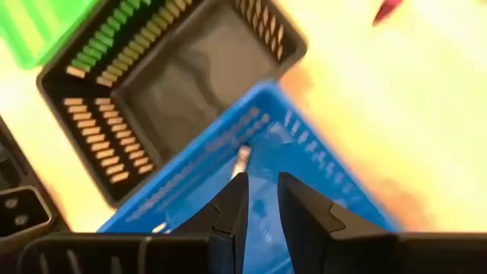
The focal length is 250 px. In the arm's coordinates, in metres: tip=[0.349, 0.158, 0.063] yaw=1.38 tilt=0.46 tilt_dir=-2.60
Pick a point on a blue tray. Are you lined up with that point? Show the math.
Blue tray: pixel (261, 122)
Going straight down, the gripper lands at: (288, 162)
Gap right in the image ≈ -0.016 m
Gap up in the image ≈ 0.029 m
Image right, in the arm's axes = (cos(yaw), sin(yaw)) = (cos(1.38), sin(1.38)) = (0.190, 0.982)
Image up, in the arm's axes = (-sin(yaw), cos(yaw)) = (-0.982, 0.190)
Move = gap right × image right + gap up × image up = -0.016 × (0.190, 0.982) + 0.029 × (-0.982, 0.190) = (-0.032, -0.010) m
New position = tip + move = (0.349, 0.158) + (-0.032, -0.010) = (0.317, 0.148) m
Length of the move = √((-0.032)² + (-0.010)²) = 0.034 m
Lined up (within 0.02 m)? 0.034 ≥ 0.02, so no
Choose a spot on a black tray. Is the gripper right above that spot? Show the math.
Black tray: pixel (138, 33)
Going straight down, the gripper lands at: (288, 162)
Gap right in the image ≈ -0.107 m
Gap up in the image ≈ 0.096 m
Image right, in the arm's axes = (cos(yaw), sin(yaw)) = (cos(1.38), sin(1.38)) = (0.190, 0.982)
Image up, in the arm's axes = (-sin(yaw), cos(yaw)) = (-0.982, 0.190)
Move = gap right × image right + gap up × image up = -0.107 × (0.190, 0.982) + 0.096 × (-0.982, 0.190) = (-0.115, -0.087) m
New position = tip + move = (0.349, 0.158) + (-0.115, -0.087) = (0.234, 0.071) m
Length of the move = √((-0.115)² + (-0.087)²) = 0.144 m
Lined up (within 0.02 m)? 0.144 ≥ 0.02, so no
